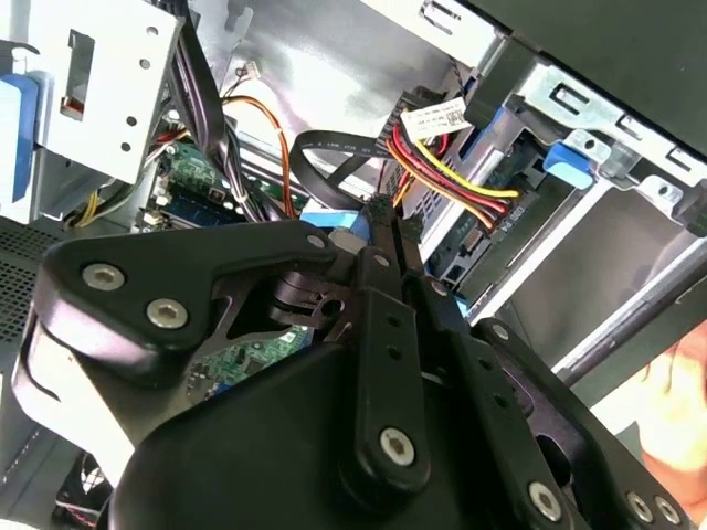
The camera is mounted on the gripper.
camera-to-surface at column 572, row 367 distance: 0.194 metres
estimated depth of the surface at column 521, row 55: 0.125 metres
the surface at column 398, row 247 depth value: 0.142 metres
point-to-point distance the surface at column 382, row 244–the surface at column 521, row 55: 0.068 metres
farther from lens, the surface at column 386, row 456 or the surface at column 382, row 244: the surface at column 382, row 244
